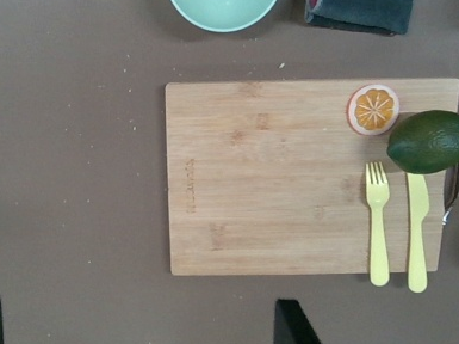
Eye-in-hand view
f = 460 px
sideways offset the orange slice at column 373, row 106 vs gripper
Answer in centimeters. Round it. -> 24 centimeters to the right
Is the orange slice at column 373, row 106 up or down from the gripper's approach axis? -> up
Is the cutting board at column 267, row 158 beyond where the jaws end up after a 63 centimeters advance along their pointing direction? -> nope
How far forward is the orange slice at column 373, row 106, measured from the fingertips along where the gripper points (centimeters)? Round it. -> 36 centimeters
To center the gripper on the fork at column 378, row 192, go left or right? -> right
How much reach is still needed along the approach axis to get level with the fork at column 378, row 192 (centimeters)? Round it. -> 36 centimeters
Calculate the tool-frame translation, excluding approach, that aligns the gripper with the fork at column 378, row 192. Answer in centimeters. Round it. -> 25 centimeters to the right, 4 centimeters down
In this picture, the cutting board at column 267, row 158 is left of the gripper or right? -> right
